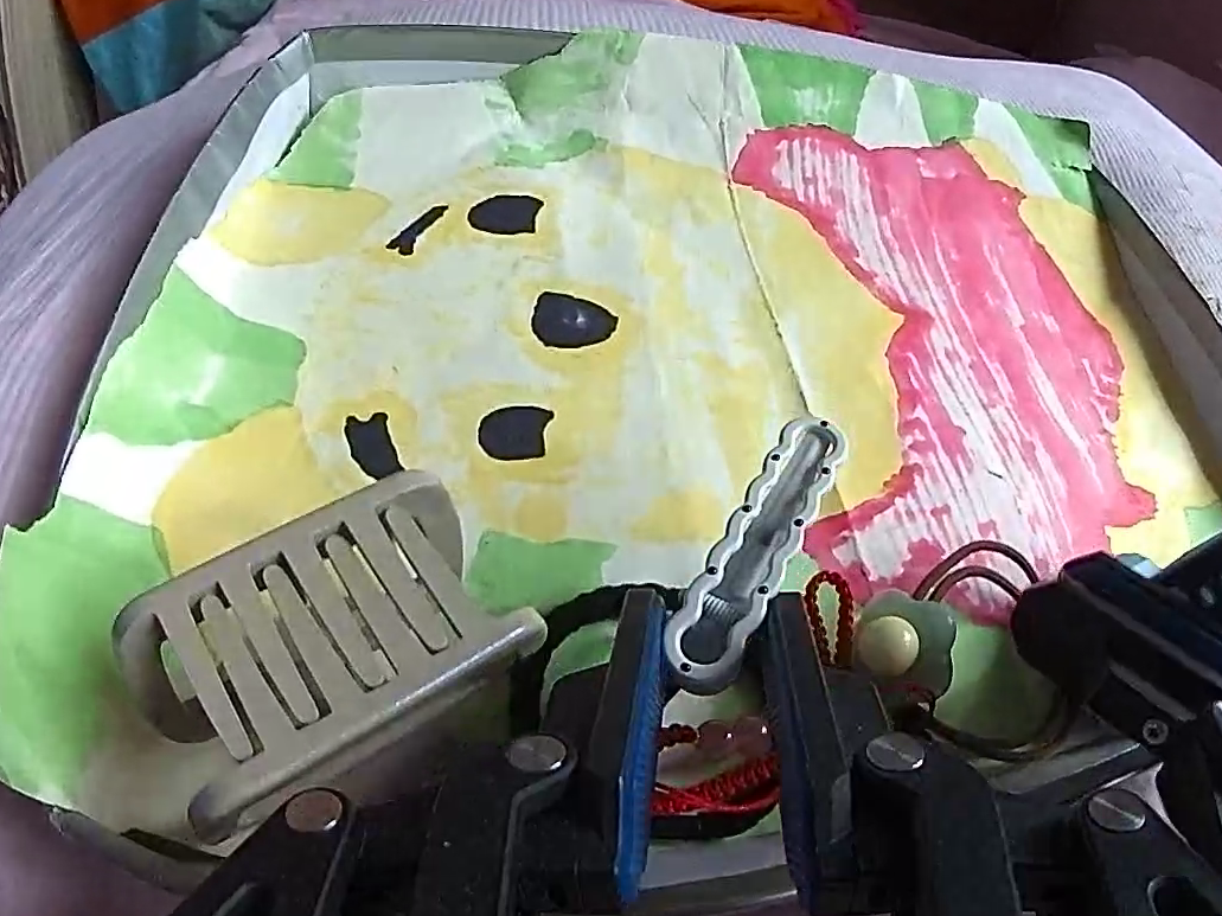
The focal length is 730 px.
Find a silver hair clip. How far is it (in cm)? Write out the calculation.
Pixel: (766, 531)
Opposite edges: (720, 540), (785, 572)
Size in pixels = sqrt((785 - 720)^2 + (572 - 540)^2) = 72 px
Real size: about 1.2 cm
Distance from the camera = focal length * real size / size in pixels = 730 * 1.2 / 72 = 12.2 cm
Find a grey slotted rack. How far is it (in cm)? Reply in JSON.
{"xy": [309, 626], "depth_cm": 7.7}
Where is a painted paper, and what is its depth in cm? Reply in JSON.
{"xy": [606, 270], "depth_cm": 20.2}
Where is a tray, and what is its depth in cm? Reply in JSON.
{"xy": [250, 128], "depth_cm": 17.0}
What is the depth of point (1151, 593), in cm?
12.5
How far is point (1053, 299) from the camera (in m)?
0.262
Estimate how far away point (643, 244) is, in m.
0.213
